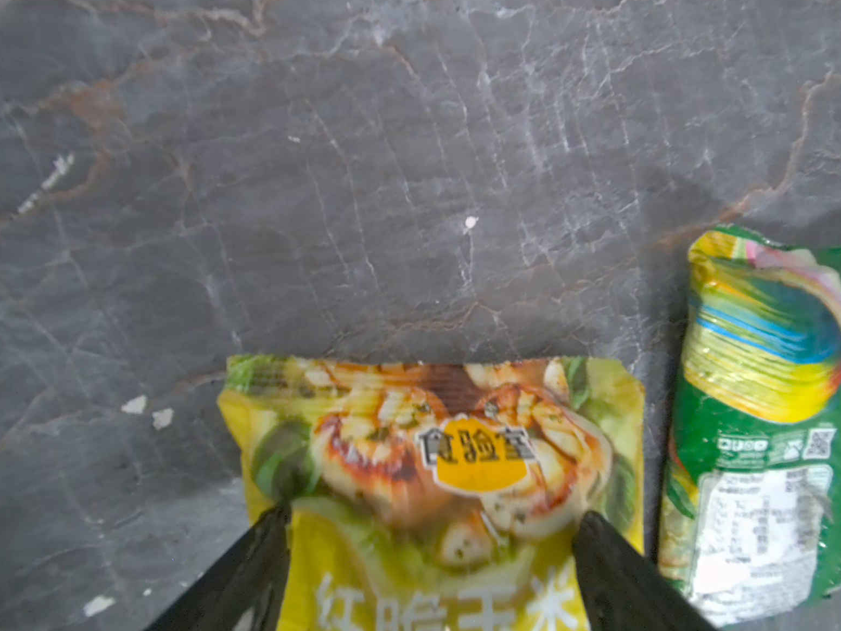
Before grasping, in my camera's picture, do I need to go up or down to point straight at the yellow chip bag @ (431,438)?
Up
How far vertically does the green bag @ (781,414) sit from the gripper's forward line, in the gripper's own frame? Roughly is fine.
1 millimeter up
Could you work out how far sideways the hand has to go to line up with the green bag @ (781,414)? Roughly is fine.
124 millimeters to the right
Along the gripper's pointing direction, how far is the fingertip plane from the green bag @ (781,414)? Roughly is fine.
About 38 millimeters
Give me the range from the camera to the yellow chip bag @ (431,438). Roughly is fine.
About 89 millimeters
